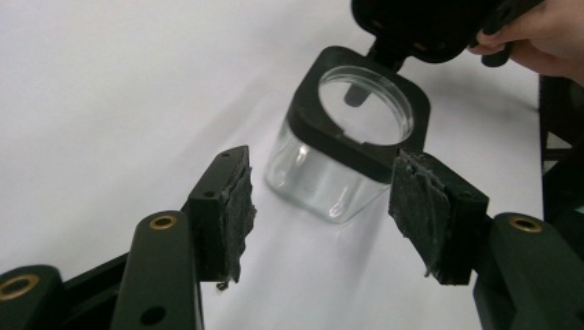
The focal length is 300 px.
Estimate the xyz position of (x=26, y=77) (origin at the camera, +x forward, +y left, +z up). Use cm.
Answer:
(20.5, 18.3, 6.1)

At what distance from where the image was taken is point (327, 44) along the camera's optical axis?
0.32 meters

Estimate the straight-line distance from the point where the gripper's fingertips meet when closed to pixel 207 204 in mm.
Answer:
51

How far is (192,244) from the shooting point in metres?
0.06

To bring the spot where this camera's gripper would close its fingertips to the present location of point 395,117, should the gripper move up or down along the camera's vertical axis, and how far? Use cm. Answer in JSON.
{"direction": "up", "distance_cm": 3.1}

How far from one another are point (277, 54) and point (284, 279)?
20.7 centimetres

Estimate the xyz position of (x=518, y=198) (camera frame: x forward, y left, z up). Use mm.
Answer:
(277, -211, -31)

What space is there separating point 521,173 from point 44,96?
41.2cm

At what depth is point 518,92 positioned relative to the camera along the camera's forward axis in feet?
1.23

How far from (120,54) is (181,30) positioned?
5.9 cm

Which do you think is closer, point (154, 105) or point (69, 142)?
point (69, 142)

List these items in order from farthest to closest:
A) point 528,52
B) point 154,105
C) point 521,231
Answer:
1. point 528,52
2. point 154,105
3. point 521,231

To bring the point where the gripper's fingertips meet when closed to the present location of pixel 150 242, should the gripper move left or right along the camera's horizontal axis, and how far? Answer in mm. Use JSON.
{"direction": "left", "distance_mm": 40}

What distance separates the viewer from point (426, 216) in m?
0.08

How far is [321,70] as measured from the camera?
16.6 cm

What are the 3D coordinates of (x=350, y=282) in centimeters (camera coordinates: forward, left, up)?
(19.3, -3.8, -7.6)

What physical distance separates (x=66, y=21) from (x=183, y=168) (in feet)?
0.54

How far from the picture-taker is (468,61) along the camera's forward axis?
0.38 meters

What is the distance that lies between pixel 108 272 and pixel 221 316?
0.12 meters

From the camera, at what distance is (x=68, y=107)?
0.20 m

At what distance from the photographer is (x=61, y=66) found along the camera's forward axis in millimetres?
217

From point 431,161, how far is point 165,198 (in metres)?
0.16

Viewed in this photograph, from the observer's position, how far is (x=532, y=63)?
0.27m

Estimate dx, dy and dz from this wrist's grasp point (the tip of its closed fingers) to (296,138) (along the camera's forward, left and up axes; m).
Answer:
(0.041, 0.008, 0.016)

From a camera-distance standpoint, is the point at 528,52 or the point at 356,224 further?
the point at 528,52

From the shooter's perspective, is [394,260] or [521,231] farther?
[394,260]

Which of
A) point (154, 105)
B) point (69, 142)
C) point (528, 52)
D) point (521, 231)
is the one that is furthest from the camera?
point (528, 52)
